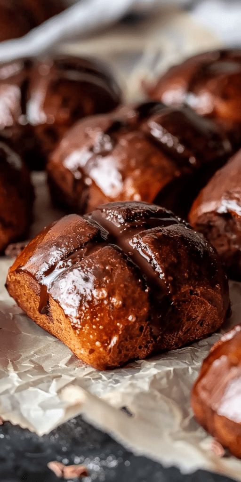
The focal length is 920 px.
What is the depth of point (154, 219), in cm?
38.8
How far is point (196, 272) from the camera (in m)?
0.369
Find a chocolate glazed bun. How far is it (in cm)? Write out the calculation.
Pixel: (122, 283)
Edge pixels: (8, 277), (228, 289)
Span in the image = √((228 − 8)² + (289 − 277)²) = 220 px
Actual span ≈ 8.8 cm
Depth = focal length × actual span / span in the image = 920 × 8.8 / 220 = 36.8 cm
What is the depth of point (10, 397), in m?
0.348
